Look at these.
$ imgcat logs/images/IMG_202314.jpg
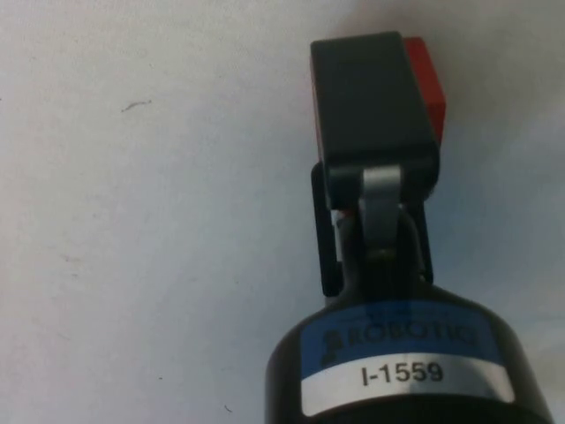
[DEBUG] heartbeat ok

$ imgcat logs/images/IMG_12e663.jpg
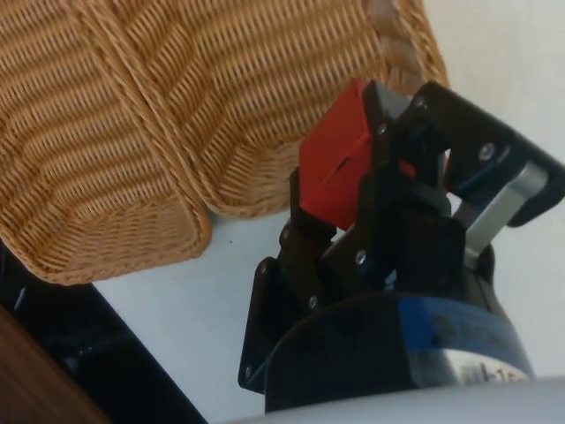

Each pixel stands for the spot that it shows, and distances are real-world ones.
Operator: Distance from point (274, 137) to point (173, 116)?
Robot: The distance is about 86 millimetres.
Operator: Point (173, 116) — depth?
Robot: The depth is 380 millimetres.
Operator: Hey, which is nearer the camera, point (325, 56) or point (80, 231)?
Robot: The closer one is point (325, 56).
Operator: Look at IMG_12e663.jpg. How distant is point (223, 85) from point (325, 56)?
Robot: Estimated: 81 millimetres.
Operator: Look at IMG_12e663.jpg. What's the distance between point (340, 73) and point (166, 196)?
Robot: Best guess: 197 millimetres.
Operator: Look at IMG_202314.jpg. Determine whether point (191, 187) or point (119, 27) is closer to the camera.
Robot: point (119, 27)
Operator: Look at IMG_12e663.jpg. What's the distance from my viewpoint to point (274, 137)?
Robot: Maybe 428 millimetres.
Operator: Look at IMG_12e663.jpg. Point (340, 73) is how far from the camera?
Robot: Depth: 389 millimetres.
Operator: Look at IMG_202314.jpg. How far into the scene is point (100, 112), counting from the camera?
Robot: Looks like 259 millimetres.
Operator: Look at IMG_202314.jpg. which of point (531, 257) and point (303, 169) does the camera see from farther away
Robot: Point (531, 257) is further.
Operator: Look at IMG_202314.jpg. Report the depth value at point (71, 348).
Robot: 419 millimetres, roughly.
